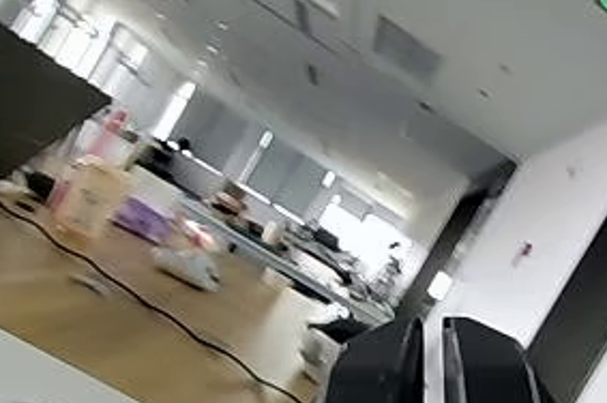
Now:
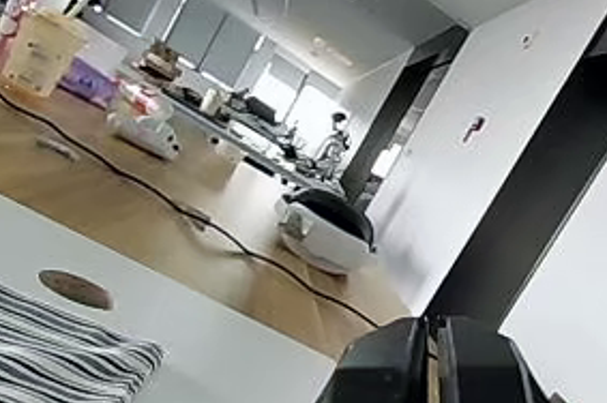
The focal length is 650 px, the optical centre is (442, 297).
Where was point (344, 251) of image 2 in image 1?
hidden
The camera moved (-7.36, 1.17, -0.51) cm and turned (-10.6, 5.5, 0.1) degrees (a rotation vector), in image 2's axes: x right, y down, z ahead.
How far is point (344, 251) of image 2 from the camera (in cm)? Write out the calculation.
Match in image 1: hidden, so can't triangulate
Estimated depth ≈ 103.7 cm
